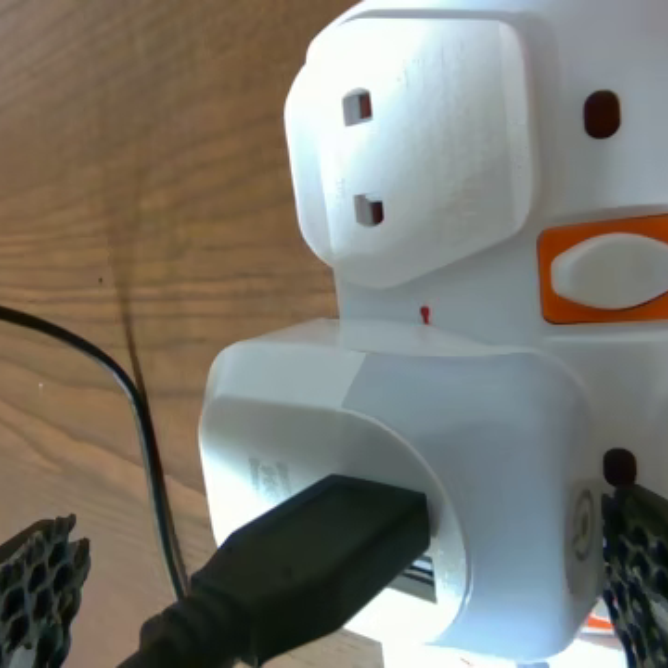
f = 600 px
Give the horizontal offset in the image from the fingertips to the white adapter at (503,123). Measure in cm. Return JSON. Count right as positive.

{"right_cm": 2.9}

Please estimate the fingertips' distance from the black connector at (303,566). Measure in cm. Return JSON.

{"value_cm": 3.2}

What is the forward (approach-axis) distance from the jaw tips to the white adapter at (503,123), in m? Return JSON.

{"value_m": 0.026}

